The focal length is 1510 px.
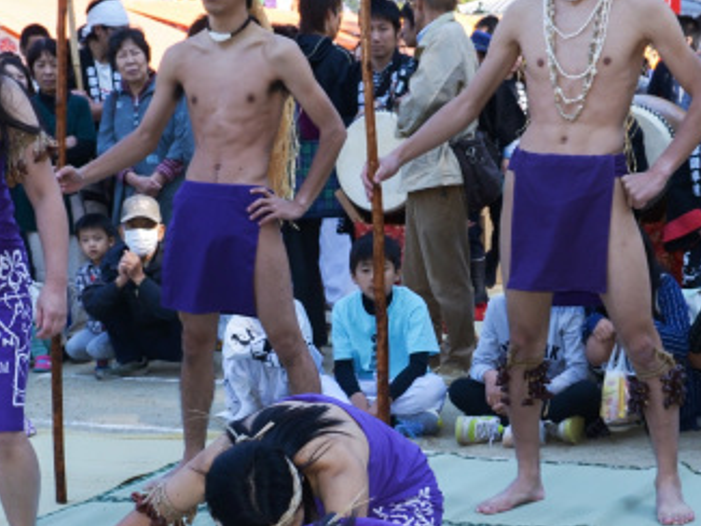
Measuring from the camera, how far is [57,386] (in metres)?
4.47

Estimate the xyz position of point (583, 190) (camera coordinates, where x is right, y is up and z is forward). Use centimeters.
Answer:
(60, 19, 385)

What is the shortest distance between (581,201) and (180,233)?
114 cm

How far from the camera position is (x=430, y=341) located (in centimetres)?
544

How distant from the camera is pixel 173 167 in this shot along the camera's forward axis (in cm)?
496

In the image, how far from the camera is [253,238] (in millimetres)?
4191

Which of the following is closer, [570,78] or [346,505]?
[346,505]

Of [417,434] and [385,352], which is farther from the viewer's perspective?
[417,434]

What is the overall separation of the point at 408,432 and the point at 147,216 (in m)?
2.08

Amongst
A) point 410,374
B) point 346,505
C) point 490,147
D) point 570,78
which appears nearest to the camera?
point 346,505

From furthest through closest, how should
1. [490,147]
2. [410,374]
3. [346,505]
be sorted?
[490,147], [410,374], [346,505]

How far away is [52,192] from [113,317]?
10.1 feet

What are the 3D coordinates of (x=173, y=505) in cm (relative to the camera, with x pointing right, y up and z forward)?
(-33, -46, 288)

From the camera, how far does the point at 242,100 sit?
4199 millimetres

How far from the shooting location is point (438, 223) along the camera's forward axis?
249 inches

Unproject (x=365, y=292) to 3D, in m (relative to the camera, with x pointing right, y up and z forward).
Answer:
(0.06, -0.11, 5.54)

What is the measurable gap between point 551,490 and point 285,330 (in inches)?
35.3

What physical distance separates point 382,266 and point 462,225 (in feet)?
6.97

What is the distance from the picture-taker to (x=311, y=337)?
617 cm

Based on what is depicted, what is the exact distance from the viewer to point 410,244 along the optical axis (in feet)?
21.2

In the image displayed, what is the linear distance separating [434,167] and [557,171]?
241cm

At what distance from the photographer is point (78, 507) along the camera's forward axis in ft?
14.6

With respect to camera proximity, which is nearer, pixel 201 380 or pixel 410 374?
pixel 201 380
